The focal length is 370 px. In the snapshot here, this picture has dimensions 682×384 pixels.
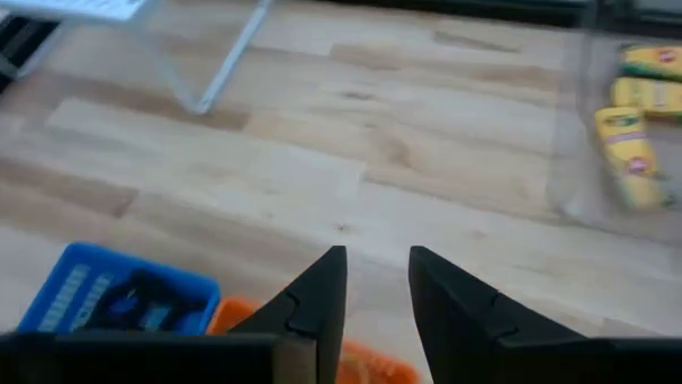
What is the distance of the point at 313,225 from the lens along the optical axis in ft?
1.17

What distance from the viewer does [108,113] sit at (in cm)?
46.3

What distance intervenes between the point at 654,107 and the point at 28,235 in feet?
2.14

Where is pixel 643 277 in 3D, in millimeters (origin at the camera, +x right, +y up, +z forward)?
(248, -70, 293)

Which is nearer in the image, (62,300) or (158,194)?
(62,300)

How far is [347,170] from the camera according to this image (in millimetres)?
377

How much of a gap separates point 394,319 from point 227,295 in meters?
0.15

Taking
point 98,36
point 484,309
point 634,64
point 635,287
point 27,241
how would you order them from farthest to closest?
point 98,36 > point 27,241 > point 634,64 > point 635,287 > point 484,309

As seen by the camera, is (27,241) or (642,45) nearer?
(642,45)

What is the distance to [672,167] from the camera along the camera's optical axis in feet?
1.08

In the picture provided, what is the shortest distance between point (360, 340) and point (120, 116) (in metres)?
0.40

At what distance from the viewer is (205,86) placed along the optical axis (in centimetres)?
45.9

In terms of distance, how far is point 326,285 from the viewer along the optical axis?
76 millimetres

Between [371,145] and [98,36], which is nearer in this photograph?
[371,145]

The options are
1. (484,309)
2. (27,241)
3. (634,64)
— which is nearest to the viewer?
(484,309)

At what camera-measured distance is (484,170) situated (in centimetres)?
35.6

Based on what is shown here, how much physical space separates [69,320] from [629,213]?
1.654ft

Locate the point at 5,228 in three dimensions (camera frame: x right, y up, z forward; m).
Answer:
(-0.375, -0.040, 0.408)

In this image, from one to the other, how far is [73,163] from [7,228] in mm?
95

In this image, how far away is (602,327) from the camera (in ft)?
0.93

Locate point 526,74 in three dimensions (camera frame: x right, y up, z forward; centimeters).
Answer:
(20.3, 12.8, 39.9)

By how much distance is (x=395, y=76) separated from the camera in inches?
16.67
